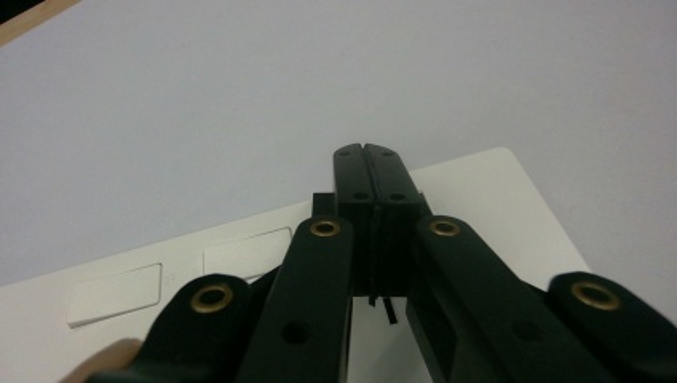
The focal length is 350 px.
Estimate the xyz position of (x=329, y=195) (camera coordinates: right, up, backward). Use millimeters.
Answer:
(-3, -1, -99)

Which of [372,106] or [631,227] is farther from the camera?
[372,106]

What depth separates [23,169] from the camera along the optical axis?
19.1 centimetres

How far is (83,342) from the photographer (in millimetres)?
107

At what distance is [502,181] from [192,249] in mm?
107

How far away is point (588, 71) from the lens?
161mm

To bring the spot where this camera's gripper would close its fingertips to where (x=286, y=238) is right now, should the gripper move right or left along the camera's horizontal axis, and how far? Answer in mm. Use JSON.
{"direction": "left", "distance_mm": 27}

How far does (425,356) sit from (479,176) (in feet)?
0.212

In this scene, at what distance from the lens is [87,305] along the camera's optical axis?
113 millimetres

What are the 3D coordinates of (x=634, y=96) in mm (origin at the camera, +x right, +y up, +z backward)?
(129, 42, -150)

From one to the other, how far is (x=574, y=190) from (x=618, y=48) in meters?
0.088

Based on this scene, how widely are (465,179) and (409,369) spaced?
0.063 meters

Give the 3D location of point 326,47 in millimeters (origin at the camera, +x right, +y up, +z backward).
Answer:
(-7, 85, -203)

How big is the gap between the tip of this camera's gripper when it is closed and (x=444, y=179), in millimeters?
28

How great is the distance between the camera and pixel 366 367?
8.9cm

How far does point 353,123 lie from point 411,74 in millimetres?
43

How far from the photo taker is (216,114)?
18.8 cm

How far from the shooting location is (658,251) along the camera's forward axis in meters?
0.116

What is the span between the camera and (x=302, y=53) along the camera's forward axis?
0.668 ft

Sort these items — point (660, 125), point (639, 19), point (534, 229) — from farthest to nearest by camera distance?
1. point (639, 19)
2. point (660, 125)
3. point (534, 229)

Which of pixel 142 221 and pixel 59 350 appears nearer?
pixel 59 350

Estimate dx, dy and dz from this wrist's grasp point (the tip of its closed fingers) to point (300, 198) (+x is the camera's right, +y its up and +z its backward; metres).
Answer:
(-0.026, -0.001, -0.039)

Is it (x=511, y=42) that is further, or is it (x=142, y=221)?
(x=511, y=42)

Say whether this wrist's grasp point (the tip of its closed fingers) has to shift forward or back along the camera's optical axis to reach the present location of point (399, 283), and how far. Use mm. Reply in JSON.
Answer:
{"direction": "back", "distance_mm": 24}

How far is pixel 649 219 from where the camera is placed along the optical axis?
0.122 m

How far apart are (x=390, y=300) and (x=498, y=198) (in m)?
0.051

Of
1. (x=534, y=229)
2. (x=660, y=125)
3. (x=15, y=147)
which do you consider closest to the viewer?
(x=534, y=229)
